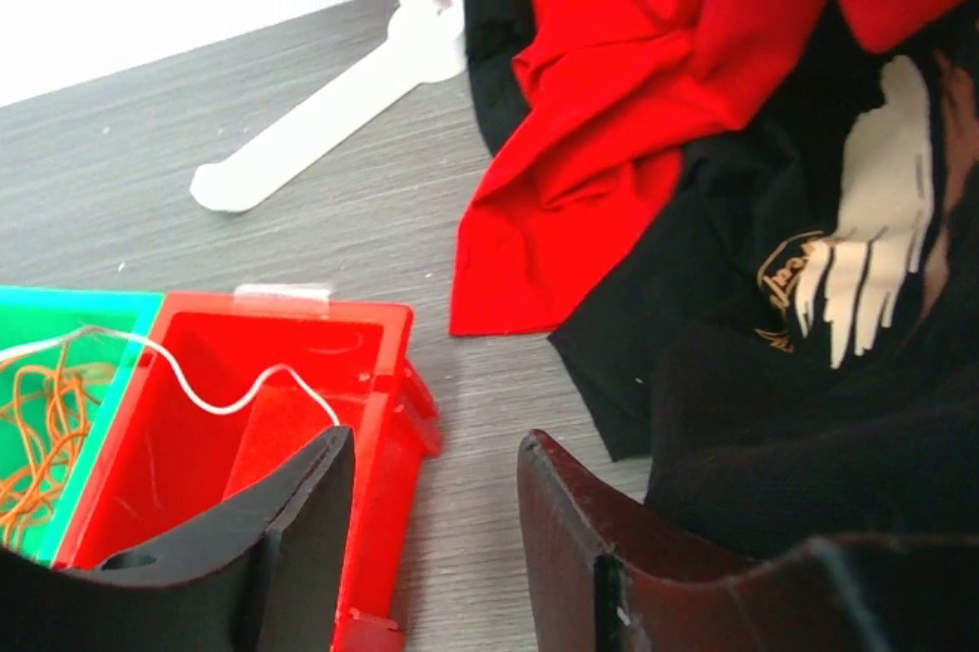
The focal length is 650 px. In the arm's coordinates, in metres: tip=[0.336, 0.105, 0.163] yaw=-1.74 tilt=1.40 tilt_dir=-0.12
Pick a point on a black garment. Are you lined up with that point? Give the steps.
Black garment: pixel (490, 51)
Going straight down, the gripper lands at: (532, 573)
Error right in the image ≈ 0.001 m
Error up in the image ≈ 0.315 m
Image right, in the arm's axes = (cos(yaw), sin(yaw)) = (cos(-1.74), sin(-1.74)) = (-0.168, -0.986)
Image up, in the arm's axes = (-sin(yaw), cos(yaw)) = (0.986, -0.168)
Move = error right × image right + error up × image up = 0.001 × (-0.168, -0.986) + 0.315 × (0.986, -0.168) = (0.310, -0.054) m
Goal = tip + move = (0.336, 0.105) + (0.310, -0.054) = (0.646, 0.051) m
Length of the move = √(0.310² + (-0.054)²) = 0.315 m
Lined up (within 0.02 m)? 0.315 ≥ 0.02, so no
